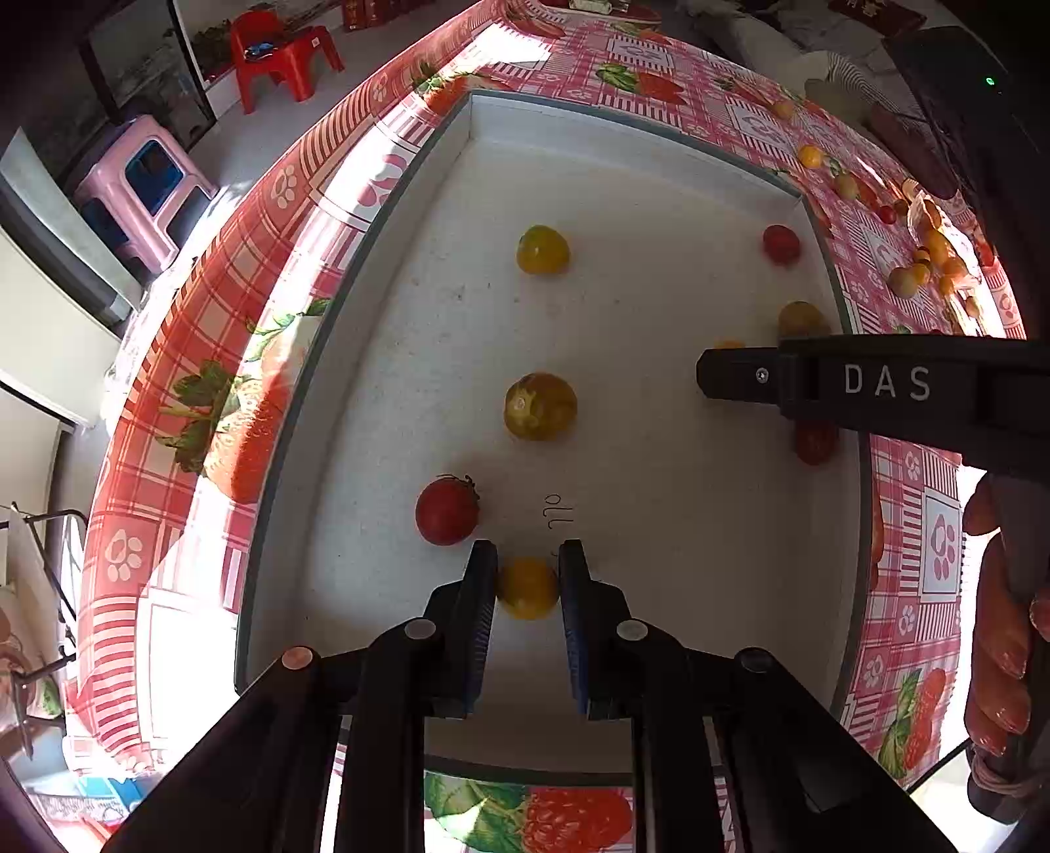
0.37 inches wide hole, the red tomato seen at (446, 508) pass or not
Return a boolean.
False
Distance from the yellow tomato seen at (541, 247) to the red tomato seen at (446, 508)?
4.2 inches
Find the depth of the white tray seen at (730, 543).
5.5 inches
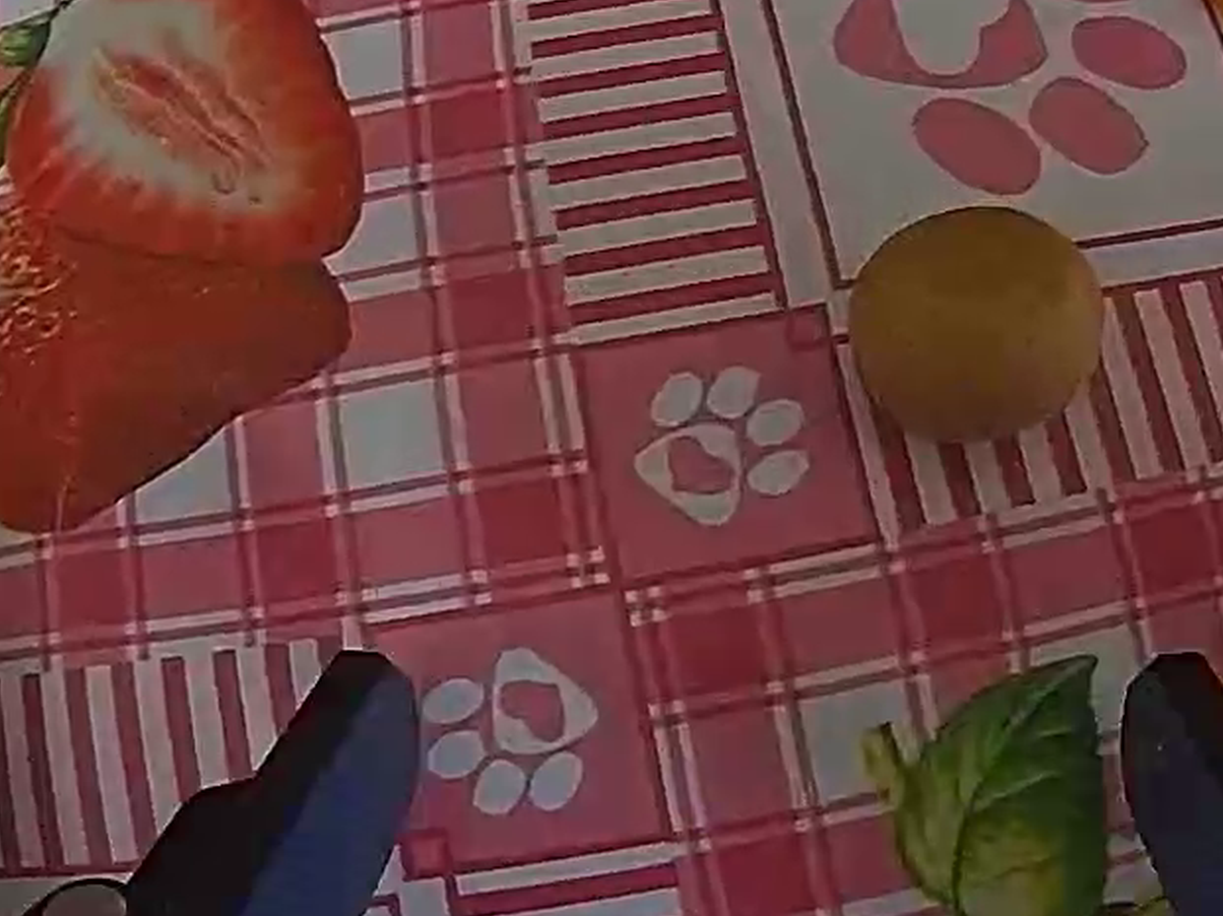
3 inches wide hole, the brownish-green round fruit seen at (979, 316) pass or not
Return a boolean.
True
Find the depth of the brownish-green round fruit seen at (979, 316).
4.8 inches
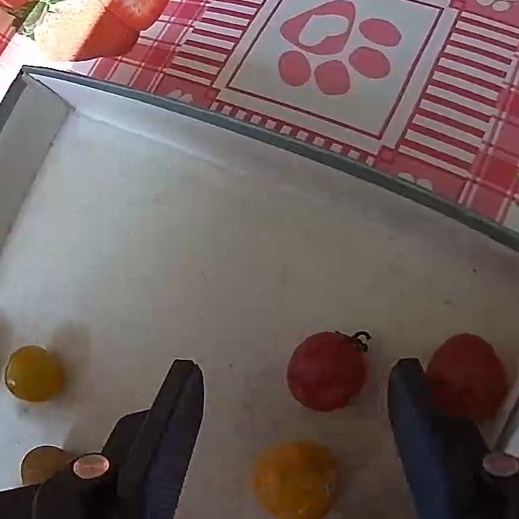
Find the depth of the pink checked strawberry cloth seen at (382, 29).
6.6 inches
